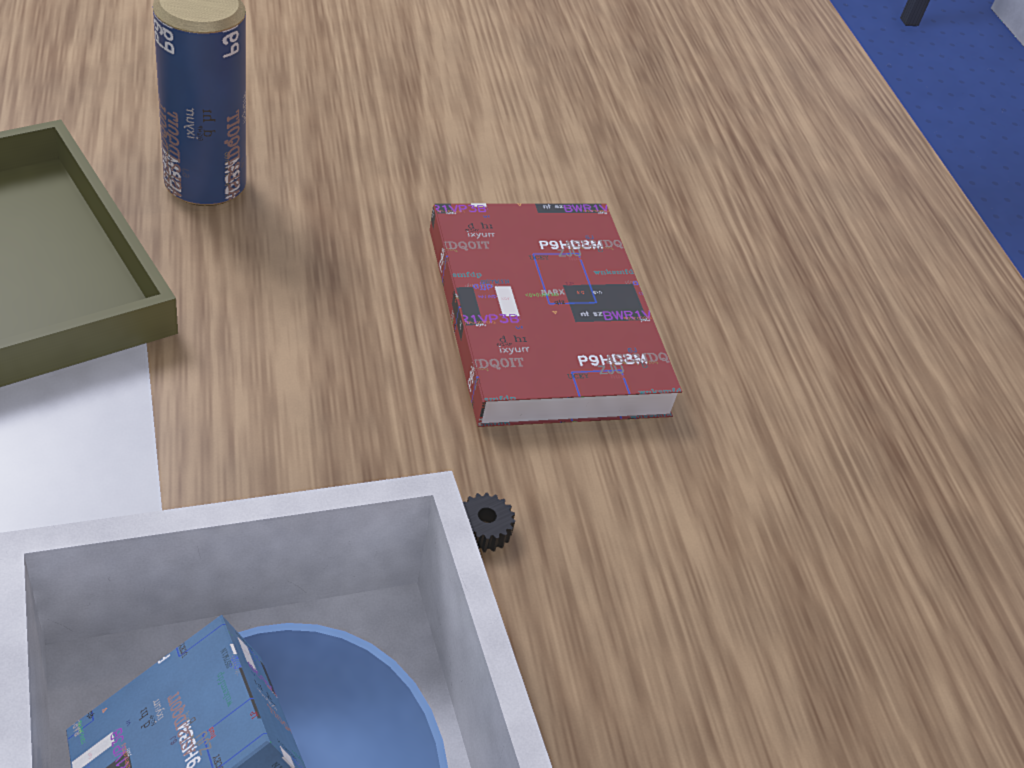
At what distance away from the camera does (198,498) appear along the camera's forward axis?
2.009ft

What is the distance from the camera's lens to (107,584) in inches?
20.42

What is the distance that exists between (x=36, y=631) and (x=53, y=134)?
381 millimetres

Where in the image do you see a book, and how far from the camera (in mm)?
[549, 315], 719 mm

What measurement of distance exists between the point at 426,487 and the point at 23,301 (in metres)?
0.296

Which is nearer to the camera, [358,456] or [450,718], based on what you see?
[450,718]

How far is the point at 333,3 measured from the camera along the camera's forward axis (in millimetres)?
973

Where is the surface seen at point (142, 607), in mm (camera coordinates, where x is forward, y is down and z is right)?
(539, 102, -169)

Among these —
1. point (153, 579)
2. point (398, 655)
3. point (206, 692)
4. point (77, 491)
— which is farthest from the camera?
point (77, 491)

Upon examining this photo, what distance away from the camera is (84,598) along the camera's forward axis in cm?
52.1

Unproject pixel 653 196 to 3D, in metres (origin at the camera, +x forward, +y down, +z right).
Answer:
(0.859, -0.137, 0.103)

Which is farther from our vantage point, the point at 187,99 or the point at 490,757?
the point at 187,99

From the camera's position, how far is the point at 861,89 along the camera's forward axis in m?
1.015

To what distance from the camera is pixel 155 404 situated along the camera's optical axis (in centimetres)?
65.1

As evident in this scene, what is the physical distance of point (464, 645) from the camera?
1.698ft

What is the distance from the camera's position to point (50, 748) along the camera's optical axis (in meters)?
0.506

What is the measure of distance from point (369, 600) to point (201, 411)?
0.154 m

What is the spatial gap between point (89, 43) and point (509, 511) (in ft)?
1.693
